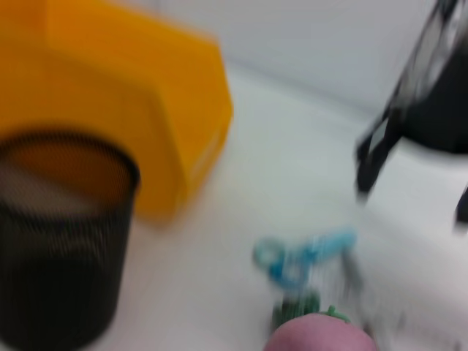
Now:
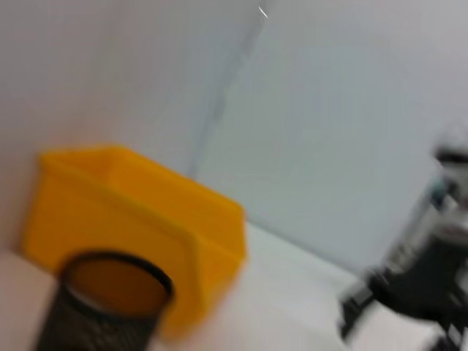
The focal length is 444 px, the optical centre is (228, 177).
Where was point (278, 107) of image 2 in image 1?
out of view
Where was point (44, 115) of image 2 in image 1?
out of view
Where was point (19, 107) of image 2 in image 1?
out of view
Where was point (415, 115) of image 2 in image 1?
out of view
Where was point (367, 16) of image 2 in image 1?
out of view
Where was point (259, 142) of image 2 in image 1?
out of view
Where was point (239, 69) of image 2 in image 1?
out of view
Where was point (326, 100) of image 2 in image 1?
out of view
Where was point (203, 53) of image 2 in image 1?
out of view
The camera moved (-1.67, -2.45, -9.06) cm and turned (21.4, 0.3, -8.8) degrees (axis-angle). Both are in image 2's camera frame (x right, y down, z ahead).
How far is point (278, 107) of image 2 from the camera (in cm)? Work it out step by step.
Same point in image 1: out of view, so can't triangulate
Depth by eye ~ 81.7 cm
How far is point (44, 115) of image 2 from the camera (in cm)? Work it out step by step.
Same point in image 1: out of view, so can't triangulate
Depth by eye ~ 42.5 cm
